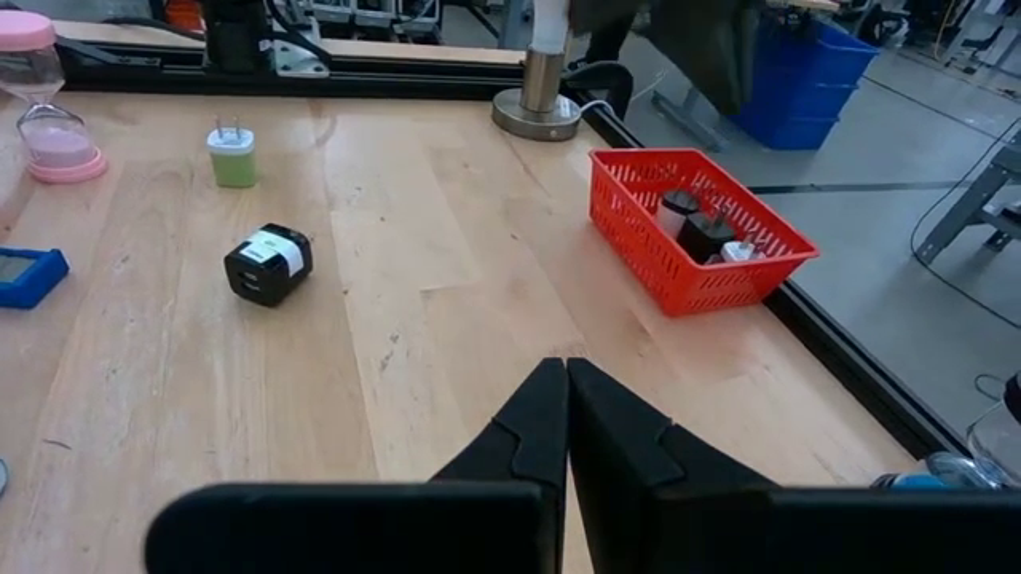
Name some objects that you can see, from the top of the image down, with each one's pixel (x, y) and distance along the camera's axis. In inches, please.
1. blue plastic crate: [822, 53]; 100.0 in
2. clear plastic bottle: [31, 69]; 12.7 in
3. blue plastic crate: [777, 133]; 111.5 in
4. pink hourglass: [59, 149]; 13.8 in
5. green and white charger: [230, 149]; 14.7 in
6. red plastic basket: [627, 185]; 17.3 in
7. black power adapter: [702, 236]; 15.0 in
8. black power adapter: [273, 260]; 11.5 in
9. blue plastic device: [26, 276]; 10.7 in
10. clear plastic bottle: [954, 471]; 9.9 in

